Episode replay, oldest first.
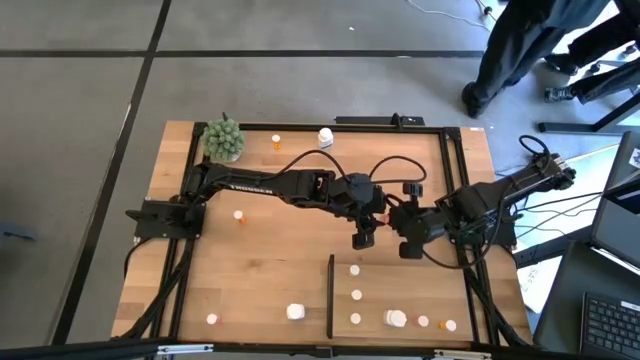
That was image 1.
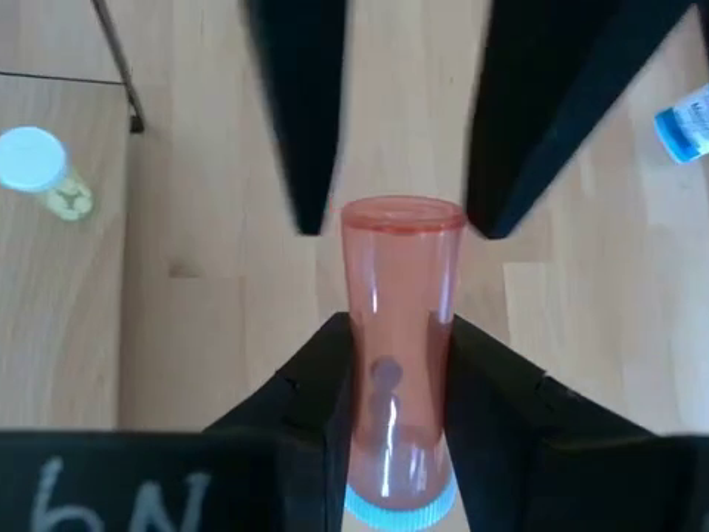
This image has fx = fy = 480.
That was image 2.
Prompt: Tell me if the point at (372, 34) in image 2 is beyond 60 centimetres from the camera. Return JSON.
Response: {"result": false}

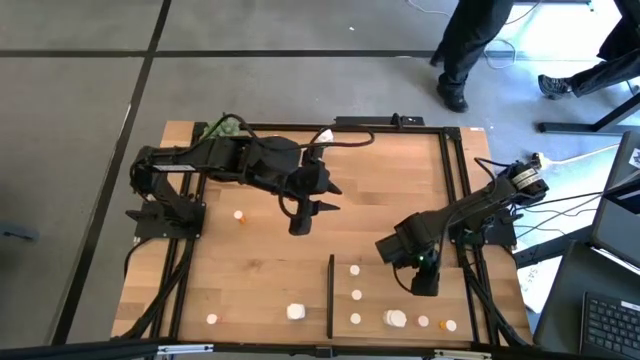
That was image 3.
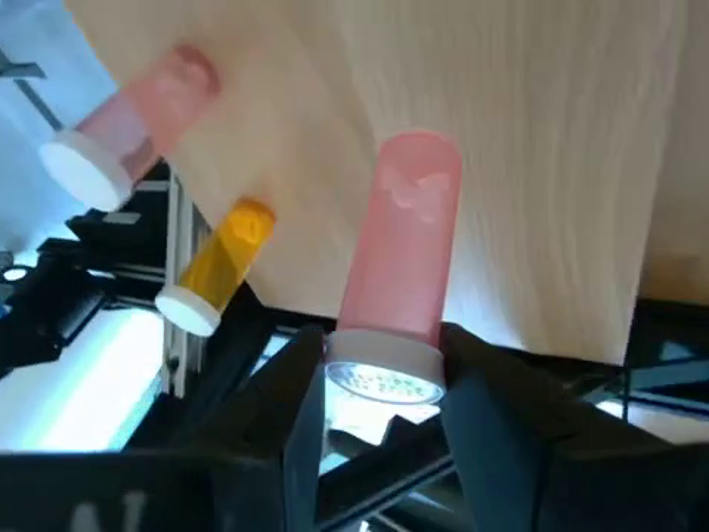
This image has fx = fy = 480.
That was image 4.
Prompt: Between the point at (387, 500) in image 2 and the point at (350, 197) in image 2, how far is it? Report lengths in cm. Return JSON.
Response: {"result_cm": 25.7}

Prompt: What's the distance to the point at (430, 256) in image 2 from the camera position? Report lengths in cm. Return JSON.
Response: {"result_cm": 9.0}

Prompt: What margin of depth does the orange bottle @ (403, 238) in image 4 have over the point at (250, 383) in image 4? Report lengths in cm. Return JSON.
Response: {"result_cm": 3.2}

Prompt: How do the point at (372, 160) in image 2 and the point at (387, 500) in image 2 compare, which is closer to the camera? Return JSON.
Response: {"result": "point at (387, 500) in image 2"}

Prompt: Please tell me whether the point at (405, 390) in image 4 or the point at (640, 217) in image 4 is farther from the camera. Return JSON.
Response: {"result": "point at (640, 217) in image 4"}

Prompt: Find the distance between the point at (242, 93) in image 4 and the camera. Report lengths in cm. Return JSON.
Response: {"result_cm": 16.8}

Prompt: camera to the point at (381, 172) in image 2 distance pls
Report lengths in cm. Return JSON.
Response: {"result_cm": 34.8}

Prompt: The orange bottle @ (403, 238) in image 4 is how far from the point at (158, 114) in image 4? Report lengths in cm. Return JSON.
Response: {"result_cm": 9.5}

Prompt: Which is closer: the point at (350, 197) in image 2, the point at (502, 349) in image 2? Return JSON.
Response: {"result": "point at (502, 349) in image 2"}

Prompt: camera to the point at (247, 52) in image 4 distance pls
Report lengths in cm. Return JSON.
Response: {"result_cm": 15.5}

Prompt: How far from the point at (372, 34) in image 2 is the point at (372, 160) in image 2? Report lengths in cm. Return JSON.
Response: {"result_cm": 10.3}

